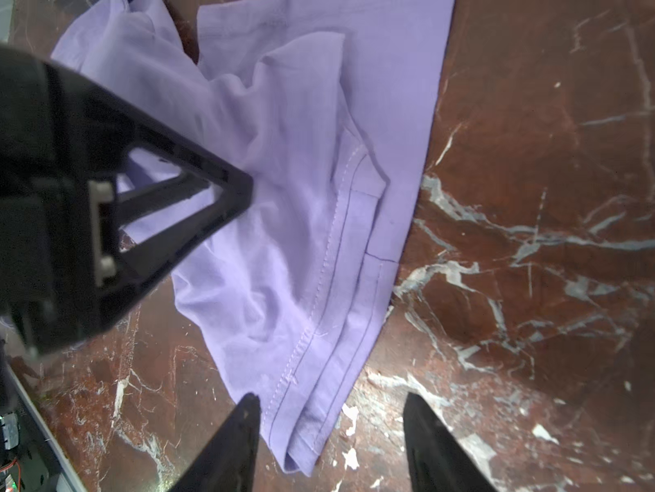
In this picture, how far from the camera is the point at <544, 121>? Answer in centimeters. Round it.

12

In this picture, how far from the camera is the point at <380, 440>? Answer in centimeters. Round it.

15

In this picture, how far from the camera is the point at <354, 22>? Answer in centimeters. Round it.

16

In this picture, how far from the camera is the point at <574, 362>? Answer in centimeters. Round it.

11

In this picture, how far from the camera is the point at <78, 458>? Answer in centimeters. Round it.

28

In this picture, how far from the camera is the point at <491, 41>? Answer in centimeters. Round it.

13

